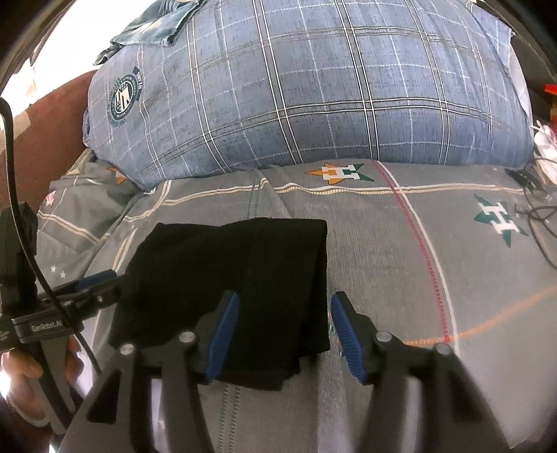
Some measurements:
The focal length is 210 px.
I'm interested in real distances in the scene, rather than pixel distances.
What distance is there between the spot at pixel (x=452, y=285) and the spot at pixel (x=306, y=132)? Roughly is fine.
13 inches
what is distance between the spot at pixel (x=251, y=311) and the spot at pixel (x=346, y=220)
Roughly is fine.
6 inches
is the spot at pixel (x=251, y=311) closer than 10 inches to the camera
yes
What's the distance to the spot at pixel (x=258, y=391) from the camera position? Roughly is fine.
6 inches
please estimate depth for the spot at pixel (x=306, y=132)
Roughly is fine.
14 inches
